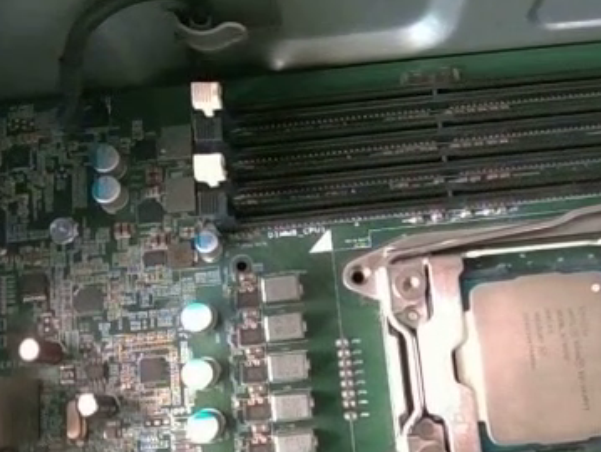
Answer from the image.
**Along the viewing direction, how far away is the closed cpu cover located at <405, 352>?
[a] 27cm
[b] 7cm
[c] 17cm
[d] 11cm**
c

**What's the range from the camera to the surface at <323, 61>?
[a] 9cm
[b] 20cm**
b

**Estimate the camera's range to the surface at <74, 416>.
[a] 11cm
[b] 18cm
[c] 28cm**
b

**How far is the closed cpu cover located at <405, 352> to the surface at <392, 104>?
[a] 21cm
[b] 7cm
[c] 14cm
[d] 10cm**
b

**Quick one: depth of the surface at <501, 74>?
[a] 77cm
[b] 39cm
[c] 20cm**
c

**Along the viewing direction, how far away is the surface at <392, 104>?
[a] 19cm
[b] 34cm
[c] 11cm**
a

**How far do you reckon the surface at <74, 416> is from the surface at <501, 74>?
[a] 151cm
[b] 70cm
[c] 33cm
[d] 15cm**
d

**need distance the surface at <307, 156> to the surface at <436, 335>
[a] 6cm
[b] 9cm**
a

